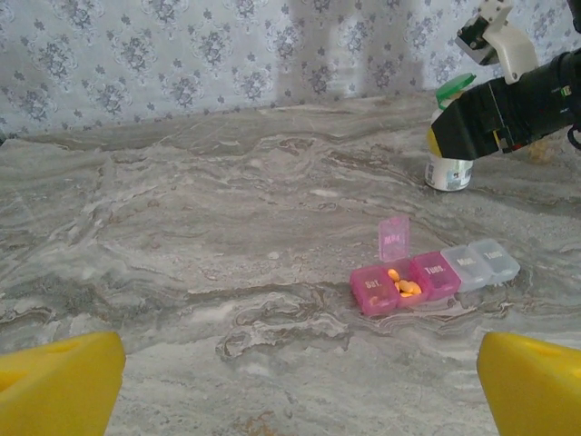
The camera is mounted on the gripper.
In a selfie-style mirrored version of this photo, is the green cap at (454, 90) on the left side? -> yes
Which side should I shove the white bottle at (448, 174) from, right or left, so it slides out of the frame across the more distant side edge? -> right
